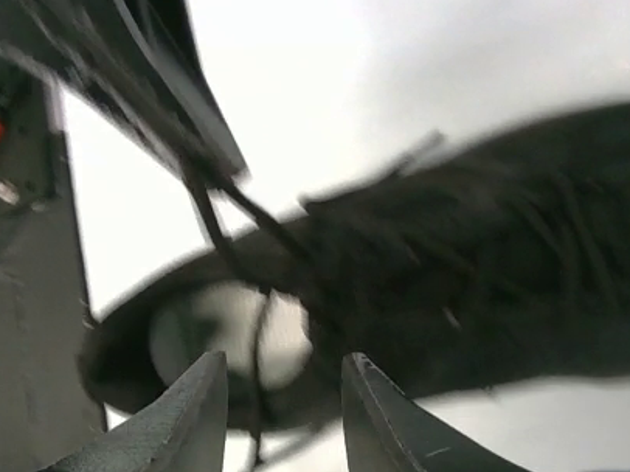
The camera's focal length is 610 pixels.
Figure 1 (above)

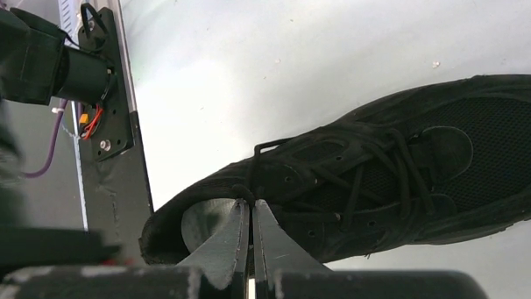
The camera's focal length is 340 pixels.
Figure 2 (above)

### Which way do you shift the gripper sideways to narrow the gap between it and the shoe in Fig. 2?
right

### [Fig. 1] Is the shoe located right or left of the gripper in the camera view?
right

